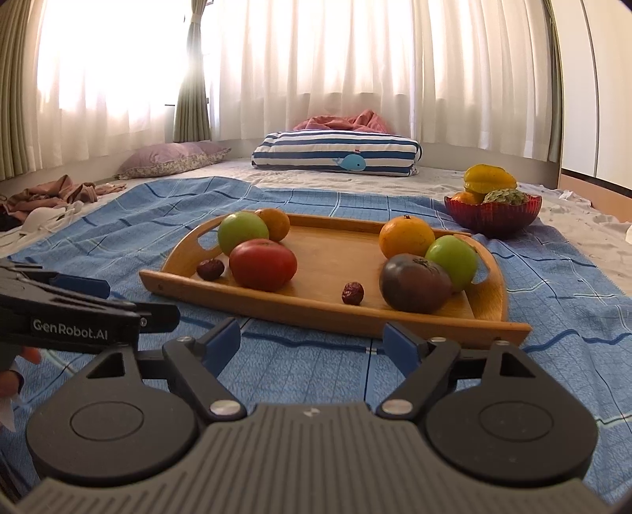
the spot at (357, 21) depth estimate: 1.34 m
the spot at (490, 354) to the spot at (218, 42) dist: 2.14 m
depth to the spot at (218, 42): 1.52 m
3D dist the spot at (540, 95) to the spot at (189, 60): 2.18 m
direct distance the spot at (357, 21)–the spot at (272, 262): 1.77 m
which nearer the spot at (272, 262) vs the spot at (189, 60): the spot at (272, 262)
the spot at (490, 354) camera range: 0.08 m
